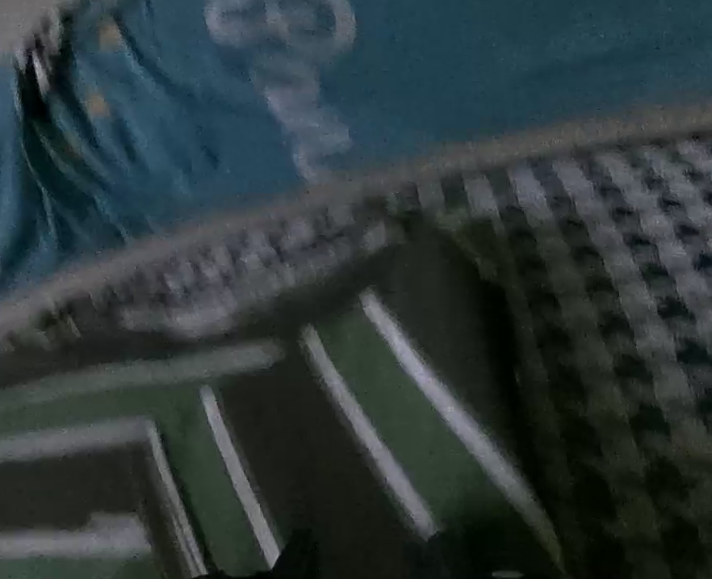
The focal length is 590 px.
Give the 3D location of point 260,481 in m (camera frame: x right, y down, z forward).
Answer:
(-0.034, 0.067, 0.204)

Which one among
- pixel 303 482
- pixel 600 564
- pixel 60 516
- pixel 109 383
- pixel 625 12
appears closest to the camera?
pixel 600 564

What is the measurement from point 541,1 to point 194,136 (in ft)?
0.714

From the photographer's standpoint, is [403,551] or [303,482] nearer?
[403,551]

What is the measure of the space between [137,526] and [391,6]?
0.294 meters

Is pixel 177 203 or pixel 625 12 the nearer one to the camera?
pixel 625 12

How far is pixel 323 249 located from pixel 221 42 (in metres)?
0.148

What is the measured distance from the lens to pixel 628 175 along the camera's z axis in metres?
0.278

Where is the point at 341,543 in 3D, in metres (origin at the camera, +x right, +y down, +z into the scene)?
(-0.005, 0.078, 0.176)

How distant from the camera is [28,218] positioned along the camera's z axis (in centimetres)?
37.2

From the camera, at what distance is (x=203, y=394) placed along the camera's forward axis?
24.5 cm

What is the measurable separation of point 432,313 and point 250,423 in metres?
0.081

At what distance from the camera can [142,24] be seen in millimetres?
332

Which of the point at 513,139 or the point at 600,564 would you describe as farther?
the point at 513,139

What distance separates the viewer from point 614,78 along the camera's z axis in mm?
318

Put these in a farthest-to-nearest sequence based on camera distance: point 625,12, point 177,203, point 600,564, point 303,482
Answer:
point 177,203
point 625,12
point 303,482
point 600,564

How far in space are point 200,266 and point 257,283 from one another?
5.9cm

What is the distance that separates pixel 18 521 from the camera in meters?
0.229

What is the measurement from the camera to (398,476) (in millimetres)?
187

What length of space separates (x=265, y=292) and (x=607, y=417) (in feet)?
0.550

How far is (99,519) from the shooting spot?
8.49 inches

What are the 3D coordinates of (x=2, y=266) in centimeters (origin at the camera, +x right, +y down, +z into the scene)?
(-25.5, -2.8, 38.6)

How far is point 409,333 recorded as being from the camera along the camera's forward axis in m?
0.230
